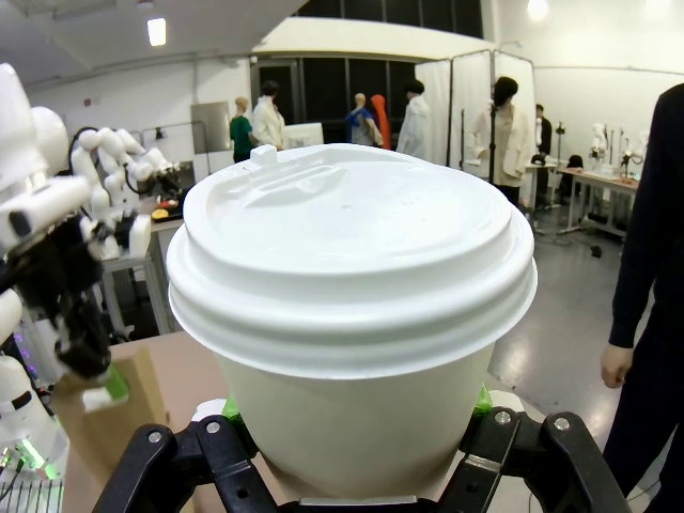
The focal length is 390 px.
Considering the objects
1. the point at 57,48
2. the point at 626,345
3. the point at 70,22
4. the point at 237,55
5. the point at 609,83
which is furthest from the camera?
the point at 237,55

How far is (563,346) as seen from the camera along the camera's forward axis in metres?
2.30

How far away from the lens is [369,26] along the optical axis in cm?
598.7

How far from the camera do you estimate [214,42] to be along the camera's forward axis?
4.82 meters

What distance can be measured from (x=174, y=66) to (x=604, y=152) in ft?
21.18

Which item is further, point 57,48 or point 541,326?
point 57,48

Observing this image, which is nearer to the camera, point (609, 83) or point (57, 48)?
point (57, 48)

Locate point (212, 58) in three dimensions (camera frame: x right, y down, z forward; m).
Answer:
(-2.130, -3.404, 5.533)

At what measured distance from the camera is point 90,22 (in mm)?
2584

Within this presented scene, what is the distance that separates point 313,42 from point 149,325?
5.39m

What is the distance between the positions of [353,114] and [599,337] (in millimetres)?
4400

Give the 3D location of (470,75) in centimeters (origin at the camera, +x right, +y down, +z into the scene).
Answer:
(161.2, -238.3, 430.2)

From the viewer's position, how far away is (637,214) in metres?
0.59

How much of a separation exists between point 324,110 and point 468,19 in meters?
3.67

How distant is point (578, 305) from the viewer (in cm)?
278.3

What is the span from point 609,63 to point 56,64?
299.28 inches

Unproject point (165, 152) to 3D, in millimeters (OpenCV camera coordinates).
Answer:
(-2850, -1828, 5668)

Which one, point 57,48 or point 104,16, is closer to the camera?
point 104,16

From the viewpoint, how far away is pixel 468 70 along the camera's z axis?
14.242 feet

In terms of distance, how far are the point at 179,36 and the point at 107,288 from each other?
3.83 metres

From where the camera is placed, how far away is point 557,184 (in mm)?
5928

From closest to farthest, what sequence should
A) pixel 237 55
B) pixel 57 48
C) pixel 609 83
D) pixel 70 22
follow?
pixel 70 22, pixel 57 48, pixel 609 83, pixel 237 55

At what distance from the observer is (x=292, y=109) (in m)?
6.26
